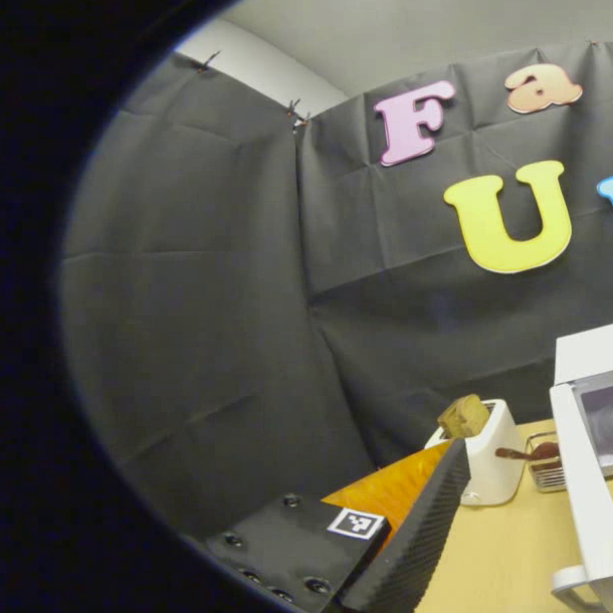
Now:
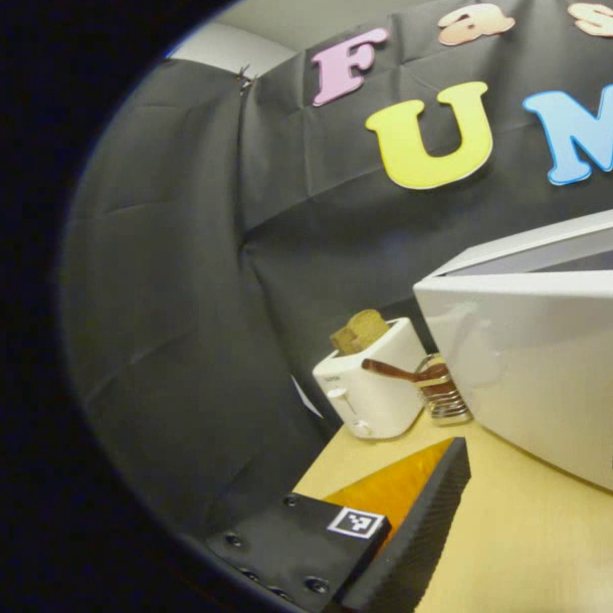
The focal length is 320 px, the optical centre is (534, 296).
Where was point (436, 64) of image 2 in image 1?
[509, 134]
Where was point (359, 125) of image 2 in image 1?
[435, 195]
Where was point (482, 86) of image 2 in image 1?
[559, 167]
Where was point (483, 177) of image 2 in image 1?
[561, 262]
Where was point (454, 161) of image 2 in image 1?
[535, 246]
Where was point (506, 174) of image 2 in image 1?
[582, 260]
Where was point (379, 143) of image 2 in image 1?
[459, 219]
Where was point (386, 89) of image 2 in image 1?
[460, 158]
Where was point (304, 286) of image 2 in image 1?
[379, 356]
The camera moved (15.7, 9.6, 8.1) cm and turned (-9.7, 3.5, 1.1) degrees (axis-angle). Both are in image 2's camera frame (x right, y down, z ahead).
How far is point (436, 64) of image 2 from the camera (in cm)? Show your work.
Match in image 1: (509, 134)
Lens distortion: too large to triangulate
Estimated depth ≈ 70.7 cm
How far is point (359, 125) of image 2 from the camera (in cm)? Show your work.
Match in image 1: (435, 195)
Lens distortion: too large to triangulate
Estimated depth ≈ 70.7 cm
